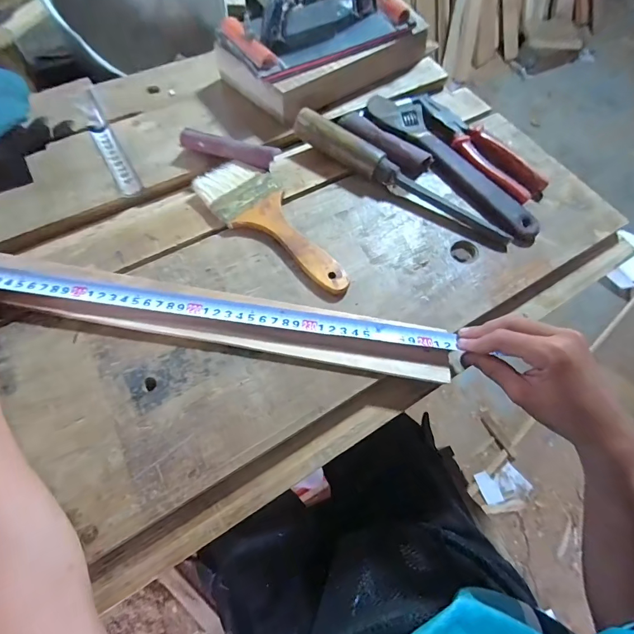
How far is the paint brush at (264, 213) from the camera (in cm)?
35.1
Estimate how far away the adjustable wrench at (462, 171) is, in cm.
40.1
